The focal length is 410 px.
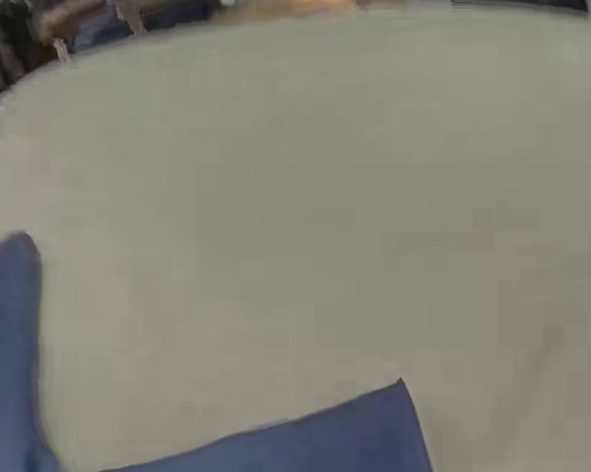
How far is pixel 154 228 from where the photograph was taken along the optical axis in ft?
0.975

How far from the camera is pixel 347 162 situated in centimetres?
29.6

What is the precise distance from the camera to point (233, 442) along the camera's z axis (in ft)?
0.527

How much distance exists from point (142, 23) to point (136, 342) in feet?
4.798

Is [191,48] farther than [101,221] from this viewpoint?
Yes

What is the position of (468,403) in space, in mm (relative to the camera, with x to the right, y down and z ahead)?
(72, 69, 151)

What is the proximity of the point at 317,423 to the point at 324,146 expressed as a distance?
8.76 inches

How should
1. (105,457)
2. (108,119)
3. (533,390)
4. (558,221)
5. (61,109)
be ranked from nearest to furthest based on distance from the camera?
(533,390) < (105,457) < (558,221) < (108,119) < (61,109)

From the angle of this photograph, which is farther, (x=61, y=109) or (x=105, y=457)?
(x=61, y=109)

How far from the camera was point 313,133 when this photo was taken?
0.338 meters

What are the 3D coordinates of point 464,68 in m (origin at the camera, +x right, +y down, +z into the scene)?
(0.164, -0.185, 0.393)

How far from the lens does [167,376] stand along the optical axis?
7.92 inches

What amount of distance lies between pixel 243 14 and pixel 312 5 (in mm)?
283

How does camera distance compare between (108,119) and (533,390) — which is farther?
(108,119)

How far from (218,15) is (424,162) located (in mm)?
1534

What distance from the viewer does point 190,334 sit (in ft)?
0.711

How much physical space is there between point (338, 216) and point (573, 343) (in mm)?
153

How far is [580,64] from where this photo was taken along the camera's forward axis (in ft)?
1.256

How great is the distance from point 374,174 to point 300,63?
266 millimetres

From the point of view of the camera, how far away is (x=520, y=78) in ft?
1.191

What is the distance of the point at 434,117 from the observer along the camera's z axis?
323 mm

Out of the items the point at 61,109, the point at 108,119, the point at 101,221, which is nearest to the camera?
the point at 101,221

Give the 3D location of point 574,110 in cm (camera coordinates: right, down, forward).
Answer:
(23.6, -12.9, 30.5)
